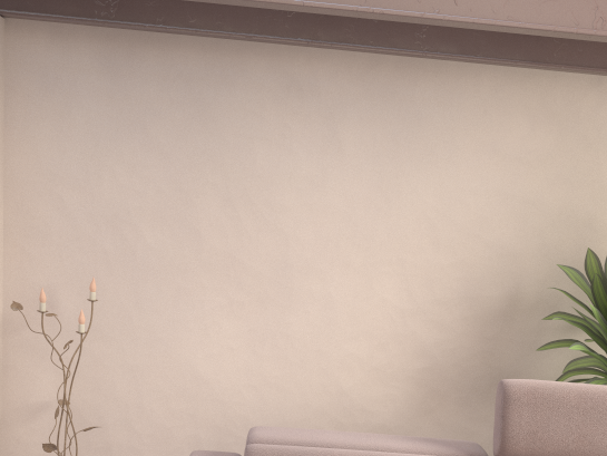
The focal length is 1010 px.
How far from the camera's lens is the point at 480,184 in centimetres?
409

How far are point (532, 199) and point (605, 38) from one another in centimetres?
86

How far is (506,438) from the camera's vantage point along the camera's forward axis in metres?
3.15

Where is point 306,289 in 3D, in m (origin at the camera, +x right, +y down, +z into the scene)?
(0.01, 0.24, 4.09)

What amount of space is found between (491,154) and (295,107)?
783mm

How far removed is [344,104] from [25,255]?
137 centimetres

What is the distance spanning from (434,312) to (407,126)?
0.73 m

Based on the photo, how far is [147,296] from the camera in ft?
13.4

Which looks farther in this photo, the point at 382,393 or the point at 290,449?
the point at 382,393

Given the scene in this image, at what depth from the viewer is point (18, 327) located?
13.3 ft

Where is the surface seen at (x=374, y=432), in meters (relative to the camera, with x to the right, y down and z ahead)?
(0.29, 0.83, 4.09)

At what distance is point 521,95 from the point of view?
4091mm

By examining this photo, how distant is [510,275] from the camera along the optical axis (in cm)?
410

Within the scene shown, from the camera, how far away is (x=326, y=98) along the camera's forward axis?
4.08 meters

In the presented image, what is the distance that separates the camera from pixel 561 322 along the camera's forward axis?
410 cm

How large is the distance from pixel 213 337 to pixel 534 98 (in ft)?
5.11

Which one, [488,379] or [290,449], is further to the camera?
[488,379]

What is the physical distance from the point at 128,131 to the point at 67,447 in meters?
1.25

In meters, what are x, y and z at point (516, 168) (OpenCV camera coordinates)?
(0.84, -0.22, 4.09)

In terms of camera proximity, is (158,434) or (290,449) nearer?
(290,449)

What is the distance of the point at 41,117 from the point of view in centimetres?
407
